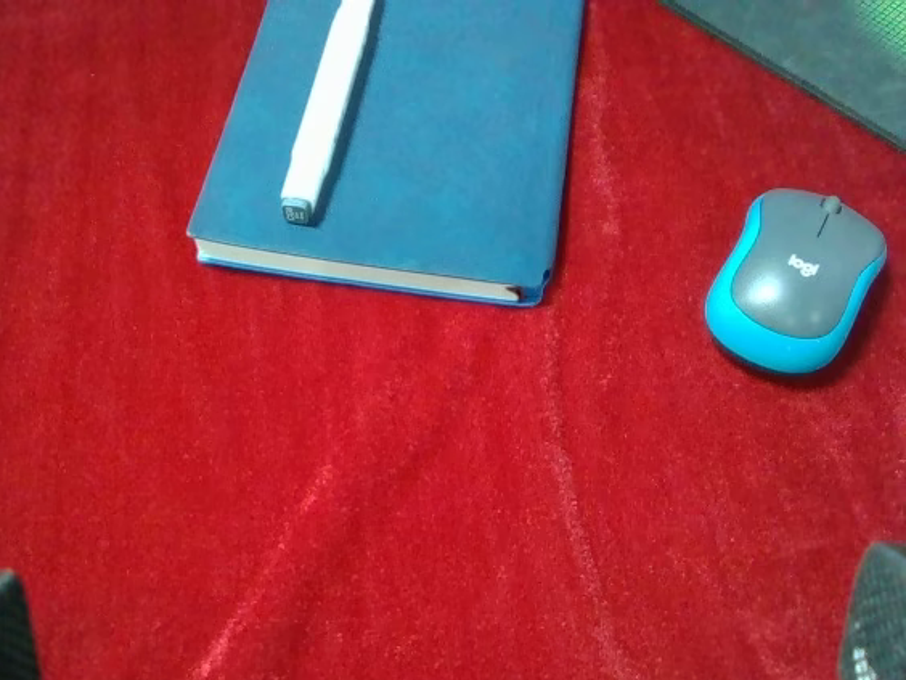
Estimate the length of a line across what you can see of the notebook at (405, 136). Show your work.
Physical size ≈ 15.7 cm
Edges: (228, 116), (566, 155)
Apparent size = √((566 − 228)² + (155 − 116)²) = 340 px
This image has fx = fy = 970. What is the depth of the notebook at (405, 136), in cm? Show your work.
Distance from the camera = focal length × physical size ÷ apparent size = 970 × 15.7 ÷ 340 = 44.8 cm
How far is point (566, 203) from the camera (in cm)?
45.0
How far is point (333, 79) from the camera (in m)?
0.45
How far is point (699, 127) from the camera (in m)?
0.47
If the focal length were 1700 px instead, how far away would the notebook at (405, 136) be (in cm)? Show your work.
Distance from the camera = focal length × physical size ÷ apparent size = 1700 × 15.7 ÷ 340 = 78.5 cm
